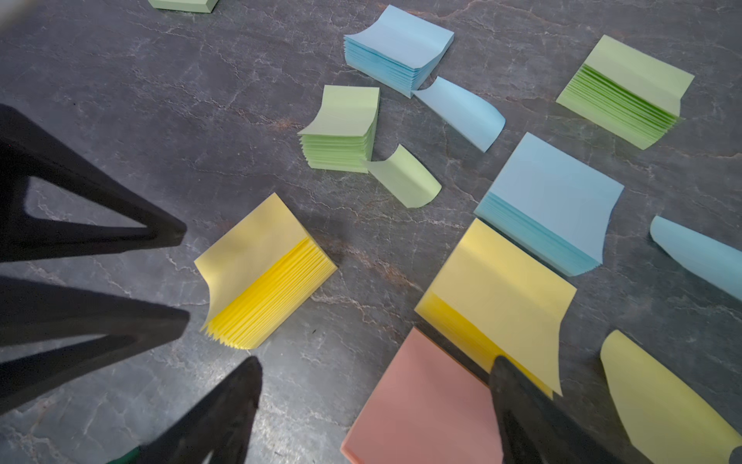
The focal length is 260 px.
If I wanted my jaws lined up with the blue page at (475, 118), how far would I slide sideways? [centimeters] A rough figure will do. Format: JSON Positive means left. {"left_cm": -9}
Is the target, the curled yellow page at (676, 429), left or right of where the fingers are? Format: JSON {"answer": "right"}
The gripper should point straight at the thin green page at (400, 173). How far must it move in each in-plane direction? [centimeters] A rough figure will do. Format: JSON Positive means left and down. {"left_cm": -2, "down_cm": -3}
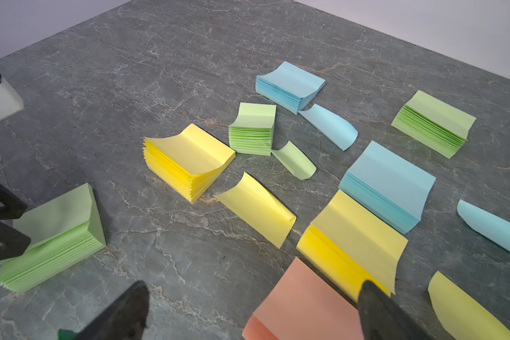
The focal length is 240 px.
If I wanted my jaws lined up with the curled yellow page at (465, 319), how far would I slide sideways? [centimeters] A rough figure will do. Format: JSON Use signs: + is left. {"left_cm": -18}
